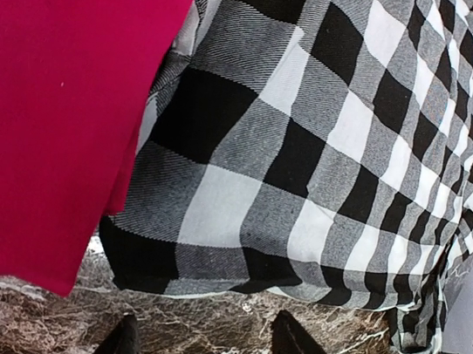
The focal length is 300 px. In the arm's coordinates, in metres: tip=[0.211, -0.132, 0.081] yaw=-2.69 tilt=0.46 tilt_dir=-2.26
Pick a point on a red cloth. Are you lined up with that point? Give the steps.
Red cloth: pixel (47, 47)
Going straight down, the gripper lands at: (164, 263)
Error right in the image: about -0.040 m
Error up in the image: about 0.092 m
Image right, in the arm's axes = (cos(yaw), sin(yaw)) = (cos(-2.69), sin(-2.69)) = (-0.900, -0.436)
Image up, in the arm's axes = (-sin(yaw), cos(yaw)) = (0.436, -0.900)
Move = error right * image right + error up * image up = -0.040 * (-0.900, -0.436) + 0.092 * (0.436, -0.900) = (0.076, -0.065) m
Target = tip + move = (0.211, -0.132) + (0.076, -0.065) = (0.287, -0.197) m
Length of the move = sqrt(0.076^2 + (-0.065)^2) = 0.100 m
Lined up (within 0.02 m)? 0.100 >= 0.02, so no
